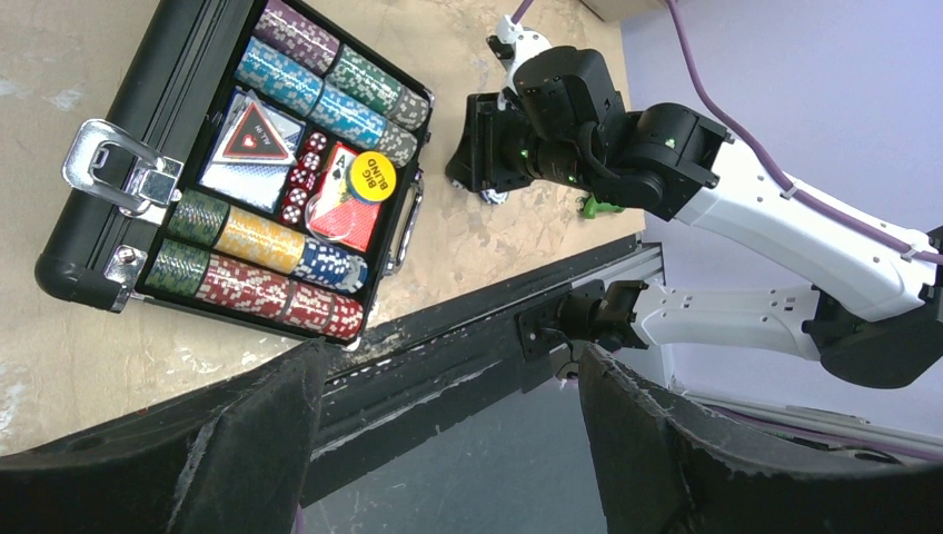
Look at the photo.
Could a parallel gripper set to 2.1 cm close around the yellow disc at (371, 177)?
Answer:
No
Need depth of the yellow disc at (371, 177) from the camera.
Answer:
It's 48.0 cm away.
